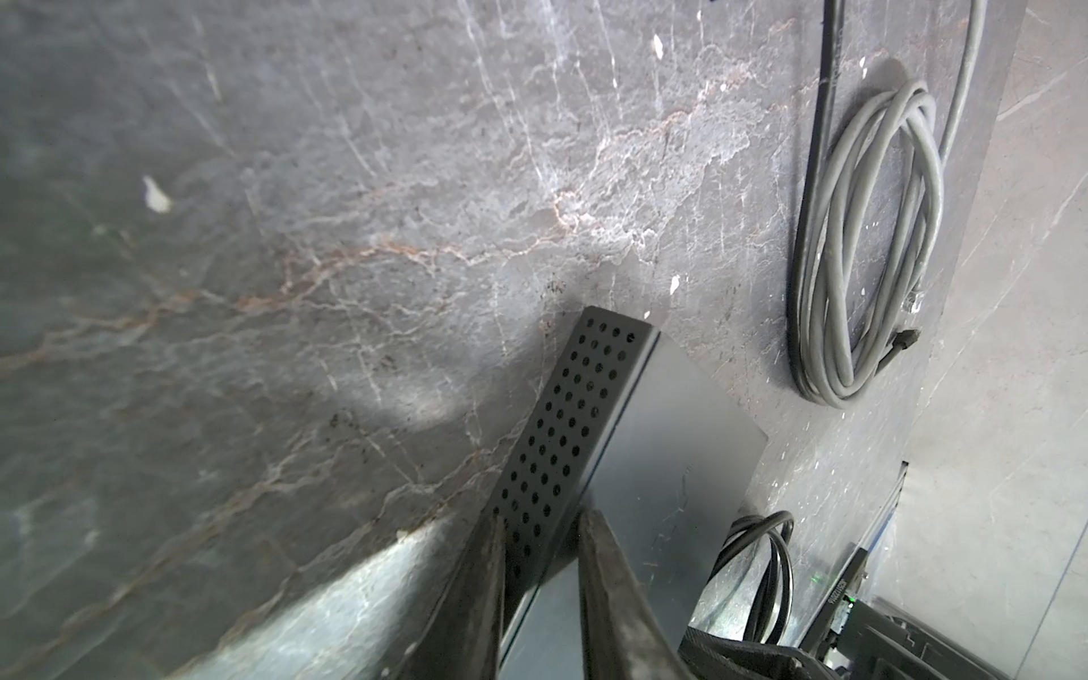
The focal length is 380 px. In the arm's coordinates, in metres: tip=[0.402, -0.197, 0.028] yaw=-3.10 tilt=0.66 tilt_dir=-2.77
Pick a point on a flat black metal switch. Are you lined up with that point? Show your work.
Flat black metal switch: pixel (565, 424)
Where the gripper would land, going straight down: (539, 542)
Offset right in the image ≈ 0.013 m
Offset up in the image ≈ 0.023 m
Image right, in the arm's axes = (cos(yaw), sin(yaw)) = (cos(-3.10), sin(-3.10)) = (-0.999, -0.042)
Image up, in the arm's axes = (-sin(yaw), cos(yaw)) = (0.042, -0.999)
Move = offset right × image right + offset up × image up = 0.013 × (-0.999, -0.042) + 0.023 × (0.042, -0.999) = (-0.012, -0.024) m
Target = tip + move = (0.402, -0.197) + (-0.012, -0.024) = (0.390, -0.221) m
Distance to move = √((-0.012)² + (-0.024)²) = 0.027 m
Lined up (within 0.02 m)? 0.027 ≥ 0.02, so no
